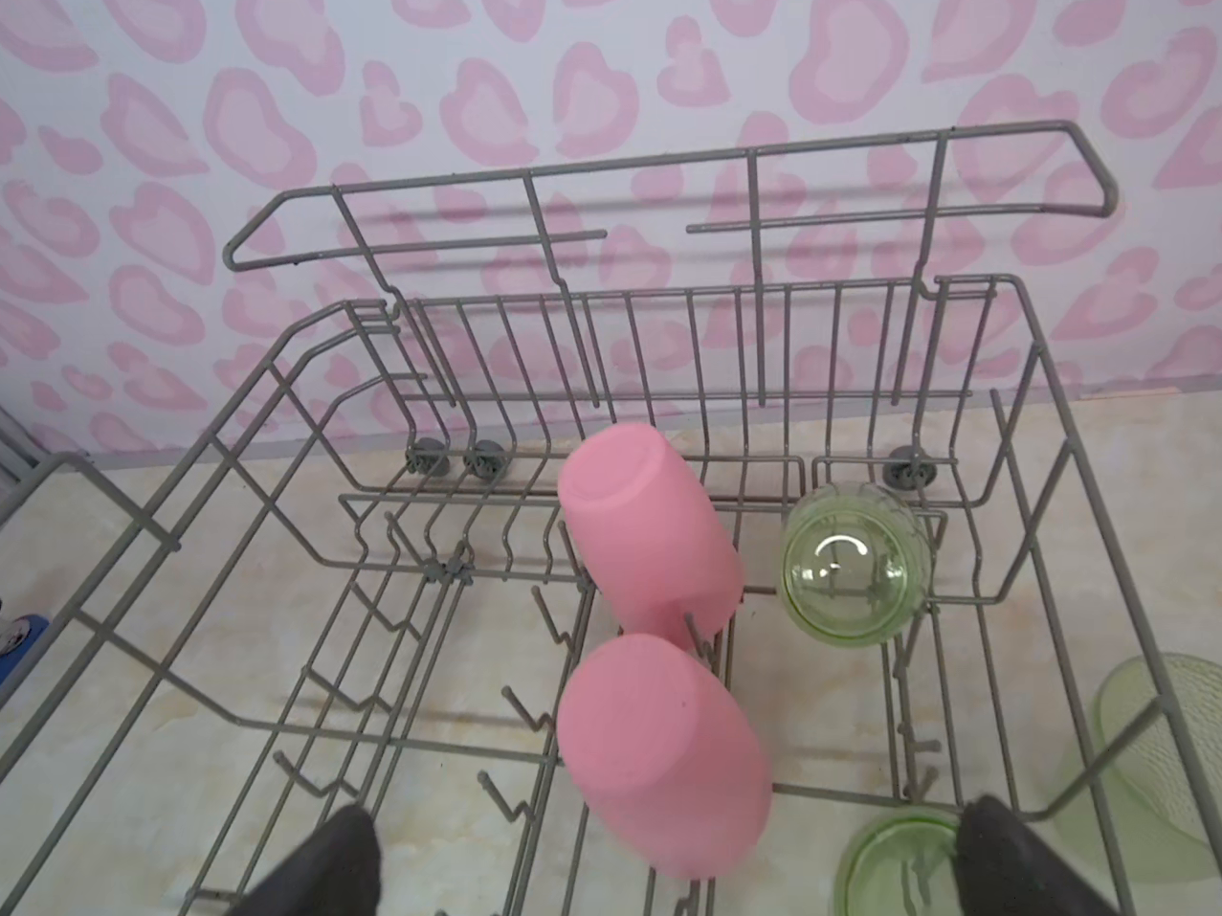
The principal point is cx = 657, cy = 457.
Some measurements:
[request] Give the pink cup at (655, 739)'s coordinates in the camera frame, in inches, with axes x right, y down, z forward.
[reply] [-0.1, 3.6, 9.3]
